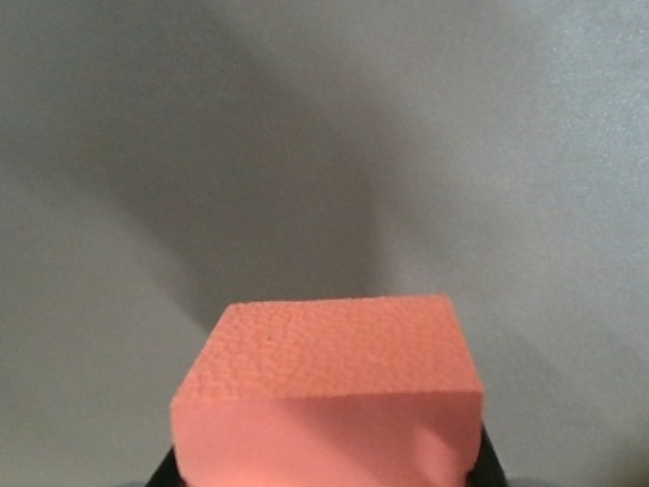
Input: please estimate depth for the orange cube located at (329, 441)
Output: It's about 13.1 centimeters away.
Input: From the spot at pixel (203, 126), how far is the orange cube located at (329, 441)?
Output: I'd say 12.9 centimeters.
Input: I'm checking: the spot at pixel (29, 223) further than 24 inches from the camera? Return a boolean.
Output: false
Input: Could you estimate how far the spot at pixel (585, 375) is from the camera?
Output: Maybe 23.2 centimeters.
